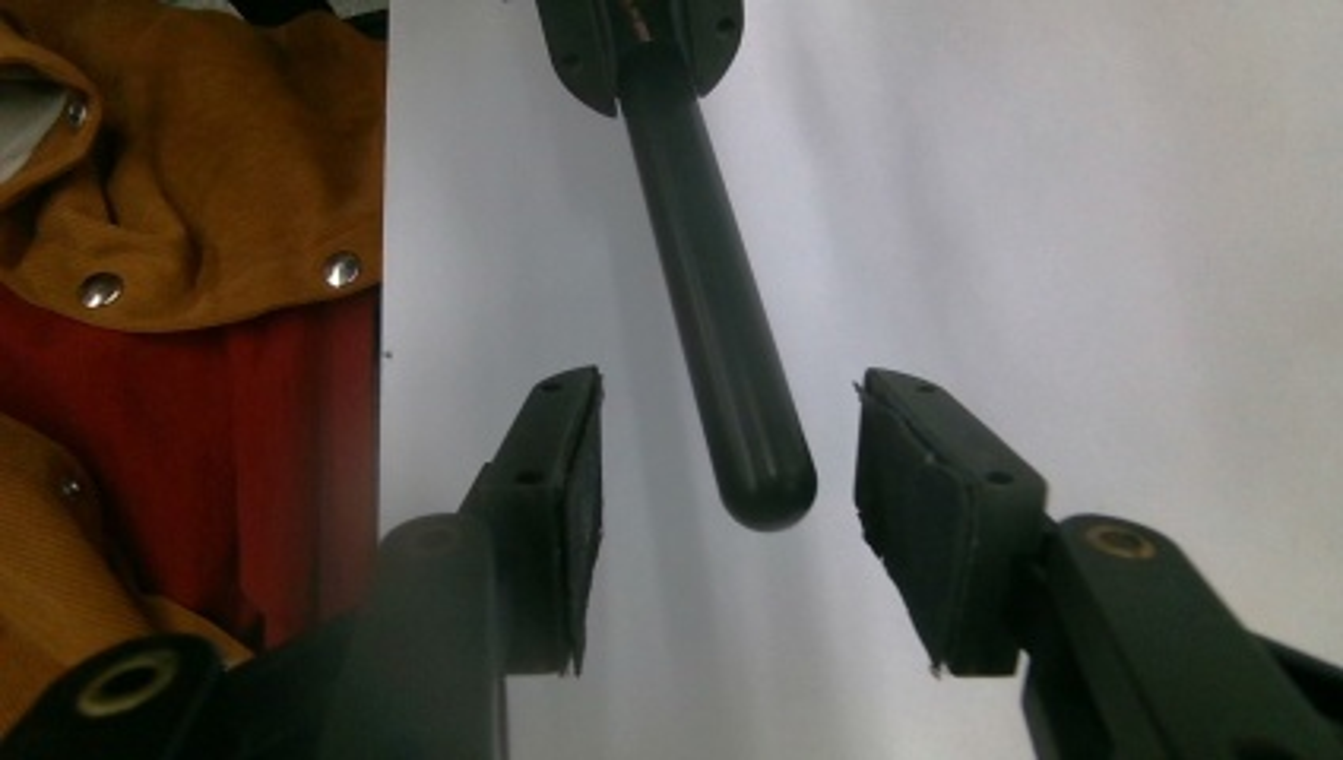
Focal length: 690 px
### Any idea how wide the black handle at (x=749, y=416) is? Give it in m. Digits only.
0.011

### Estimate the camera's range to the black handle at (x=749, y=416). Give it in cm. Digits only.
8.1

